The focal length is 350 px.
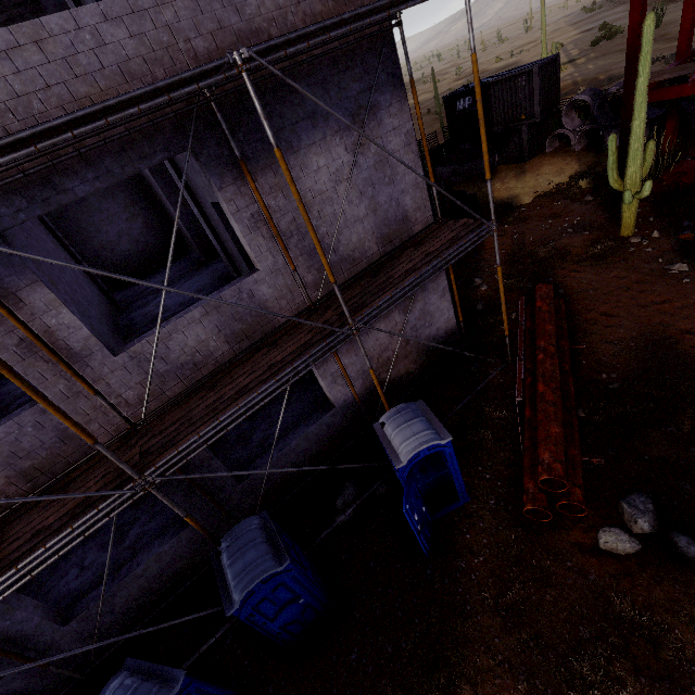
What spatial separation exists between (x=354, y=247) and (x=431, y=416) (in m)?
3.99

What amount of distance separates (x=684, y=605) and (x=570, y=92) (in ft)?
192

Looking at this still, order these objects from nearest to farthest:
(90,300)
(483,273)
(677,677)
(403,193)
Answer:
(677,677), (403,193), (90,300), (483,273)

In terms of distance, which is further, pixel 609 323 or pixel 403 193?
pixel 609 323

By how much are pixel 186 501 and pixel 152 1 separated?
8.47 m

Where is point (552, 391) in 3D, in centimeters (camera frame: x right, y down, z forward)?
(450, 97, 763)

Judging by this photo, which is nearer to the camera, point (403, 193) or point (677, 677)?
point (677, 677)

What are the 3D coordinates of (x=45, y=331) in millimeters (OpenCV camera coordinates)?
(-4539, -236, 5215)

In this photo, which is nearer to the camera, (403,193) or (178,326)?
(178,326)

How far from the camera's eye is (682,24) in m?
13.1

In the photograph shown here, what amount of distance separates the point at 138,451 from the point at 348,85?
7441 mm

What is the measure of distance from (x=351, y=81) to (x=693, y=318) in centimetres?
1017

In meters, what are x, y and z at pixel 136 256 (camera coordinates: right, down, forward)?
(-9.51, -4.08, 15.64)

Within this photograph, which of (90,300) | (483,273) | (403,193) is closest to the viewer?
(403,193)

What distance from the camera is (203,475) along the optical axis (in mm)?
5434

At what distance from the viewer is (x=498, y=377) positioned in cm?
968

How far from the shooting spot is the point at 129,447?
569 centimetres

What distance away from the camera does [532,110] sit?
19.6m

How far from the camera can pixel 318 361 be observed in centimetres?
602

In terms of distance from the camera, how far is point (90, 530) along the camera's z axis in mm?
4789

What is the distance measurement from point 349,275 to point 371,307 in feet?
6.13

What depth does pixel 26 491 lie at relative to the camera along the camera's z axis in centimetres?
573

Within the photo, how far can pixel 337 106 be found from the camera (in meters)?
6.55
